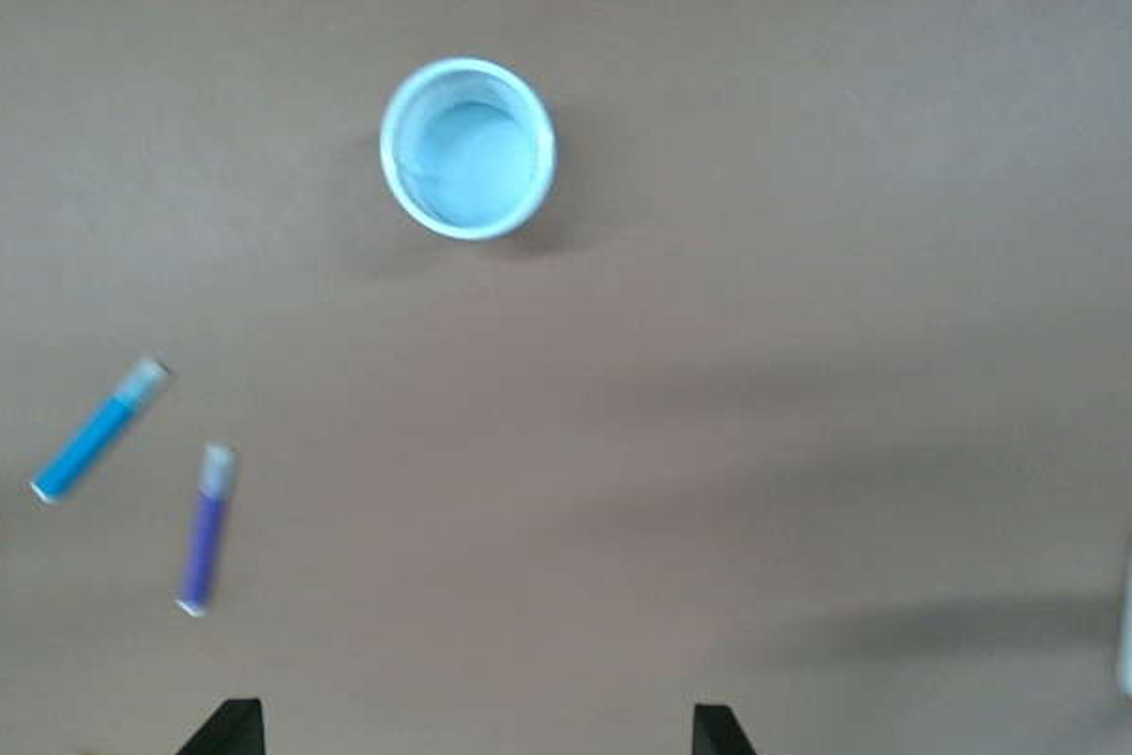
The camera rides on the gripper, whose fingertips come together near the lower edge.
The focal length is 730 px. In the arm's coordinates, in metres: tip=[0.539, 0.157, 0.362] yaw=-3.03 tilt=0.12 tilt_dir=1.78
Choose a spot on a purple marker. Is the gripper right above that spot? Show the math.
Purple marker: pixel (217, 471)
Where the gripper would land: (507, 414)
Offset right in the picture ≈ -0.211 m
Offset up in the picture ≈ -0.039 m
Picture right, in the arm's axes = (cos(yaw), sin(yaw)) = (cos(-3.03), sin(-3.03)) = (-0.994, -0.111)
Picture up, in the arm's axes = (-sin(yaw), cos(yaw)) = (0.111, -0.994)
Move = offset right · picture right + offset up · picture up = -0.211 · (-0.994, -0.111) + (-0.039) · (0.111, -0.994) = (0.205, 0.062) m
New position = tip + move = (0.539, 0.157) + (0.205, 0.062) = (0.744, 0.219) m
Distance to move = √(0.205² + 0.062²) = 0.214 m
Lined up (within 0.02 m)? 0.214 ≥ 0.02, so no
